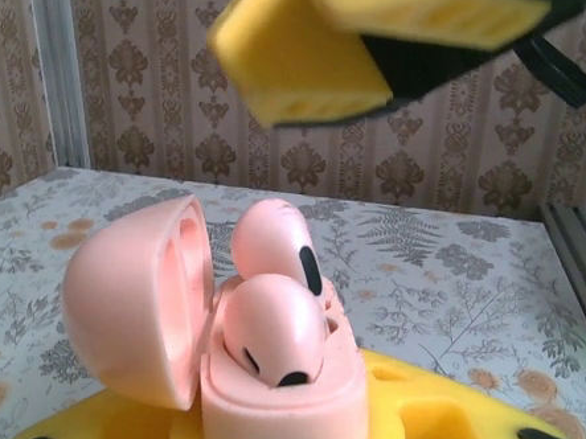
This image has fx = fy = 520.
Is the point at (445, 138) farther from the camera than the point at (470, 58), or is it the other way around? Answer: the point at (445, 138)
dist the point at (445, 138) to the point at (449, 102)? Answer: approximately 4.9 centimeters
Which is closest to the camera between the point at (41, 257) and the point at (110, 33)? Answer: the point at (41, 257)
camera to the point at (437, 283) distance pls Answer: approximately 51.9 centimeters
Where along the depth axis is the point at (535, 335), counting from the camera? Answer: approximately 44.9 centimeters
